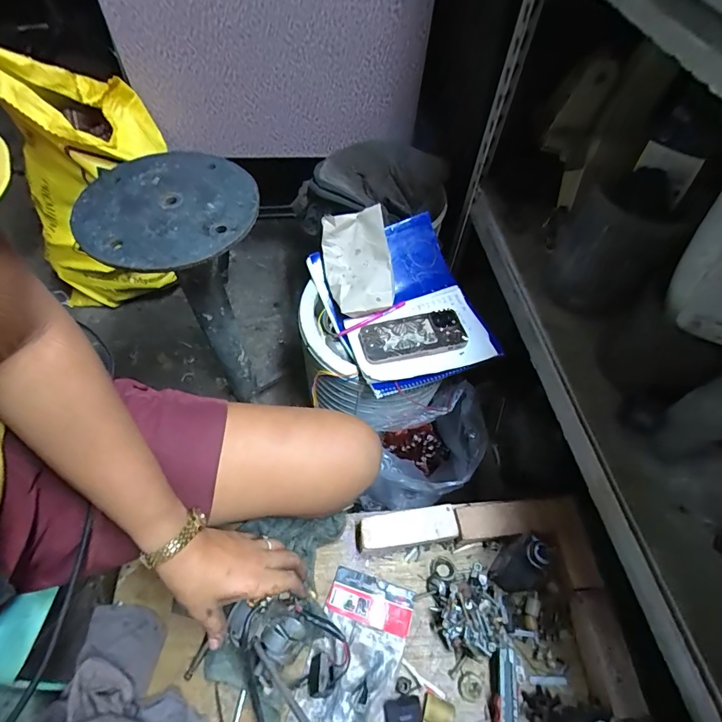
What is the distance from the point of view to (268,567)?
412mm

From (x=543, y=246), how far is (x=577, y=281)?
0.309 ft

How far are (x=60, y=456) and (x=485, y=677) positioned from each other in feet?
1.618

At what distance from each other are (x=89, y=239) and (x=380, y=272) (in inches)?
15.67

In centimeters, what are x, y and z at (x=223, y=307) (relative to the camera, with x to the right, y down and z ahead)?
(-22.5, -8.8, 66.8)

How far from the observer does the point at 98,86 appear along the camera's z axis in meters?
0.774

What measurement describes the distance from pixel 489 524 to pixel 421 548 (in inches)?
3.65

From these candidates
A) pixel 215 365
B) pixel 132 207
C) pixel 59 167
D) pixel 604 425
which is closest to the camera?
pixel 132 207

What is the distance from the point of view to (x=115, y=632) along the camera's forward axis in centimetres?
46.6

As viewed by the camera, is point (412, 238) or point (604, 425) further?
point (412, 238)

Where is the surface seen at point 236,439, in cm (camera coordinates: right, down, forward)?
(-12.9, 8.1, 42.2)

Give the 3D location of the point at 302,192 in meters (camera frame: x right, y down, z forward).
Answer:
(-0.107, -0.311, 0.753)

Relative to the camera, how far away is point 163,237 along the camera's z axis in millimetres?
472

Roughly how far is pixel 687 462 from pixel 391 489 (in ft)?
1.309

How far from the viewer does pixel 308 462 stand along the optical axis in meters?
0.423

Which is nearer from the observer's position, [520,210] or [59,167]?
[520,210]

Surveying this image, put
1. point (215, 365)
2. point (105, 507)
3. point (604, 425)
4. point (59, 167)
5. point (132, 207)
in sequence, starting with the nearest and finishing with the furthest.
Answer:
point (105, 507) → point (132, 207) → point (604, 425) → point (59, 167) → point (215, 365)

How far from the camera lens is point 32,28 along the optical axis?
1683 mm

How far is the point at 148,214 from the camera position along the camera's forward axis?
0.486 metres

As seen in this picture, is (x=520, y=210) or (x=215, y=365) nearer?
(x=520, y=210)

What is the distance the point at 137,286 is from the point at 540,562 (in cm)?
108.1

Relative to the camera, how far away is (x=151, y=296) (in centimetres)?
113.4

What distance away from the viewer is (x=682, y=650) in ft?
1.372
